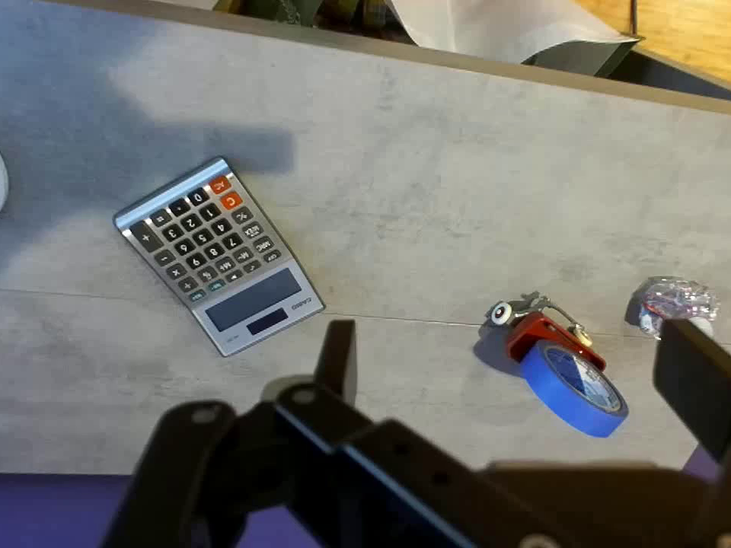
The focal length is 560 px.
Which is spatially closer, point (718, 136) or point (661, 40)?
point (718, 136)

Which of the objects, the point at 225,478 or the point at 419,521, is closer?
the point at 419,521

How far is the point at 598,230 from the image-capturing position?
47.3 cm

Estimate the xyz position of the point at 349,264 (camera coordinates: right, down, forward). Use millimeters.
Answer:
(-13, -8, 477)

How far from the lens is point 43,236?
44.7cm

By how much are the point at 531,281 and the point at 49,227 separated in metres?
0.397

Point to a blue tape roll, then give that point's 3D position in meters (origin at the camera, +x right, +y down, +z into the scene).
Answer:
[558, 396], at (0.157, 0.100, 0.445)

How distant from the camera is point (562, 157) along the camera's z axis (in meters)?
0.436

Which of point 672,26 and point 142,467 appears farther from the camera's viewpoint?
point 672,26

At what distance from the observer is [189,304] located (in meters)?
0.467

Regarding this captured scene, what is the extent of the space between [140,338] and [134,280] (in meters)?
0.061

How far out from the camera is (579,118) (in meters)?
0.419

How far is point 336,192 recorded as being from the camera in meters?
0.442

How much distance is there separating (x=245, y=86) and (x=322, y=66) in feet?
0.181

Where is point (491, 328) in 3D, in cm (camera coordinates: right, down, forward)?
(12.0, 5.2, 52.5)

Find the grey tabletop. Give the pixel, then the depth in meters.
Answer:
(445,167), 0.436 meters

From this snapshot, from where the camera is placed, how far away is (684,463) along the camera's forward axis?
25.82 inches

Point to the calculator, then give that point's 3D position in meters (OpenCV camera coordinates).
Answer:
[220, 256], at (-0.113, -0.014, 0.446)

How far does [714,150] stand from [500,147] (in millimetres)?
180

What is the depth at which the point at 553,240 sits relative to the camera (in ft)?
1.564
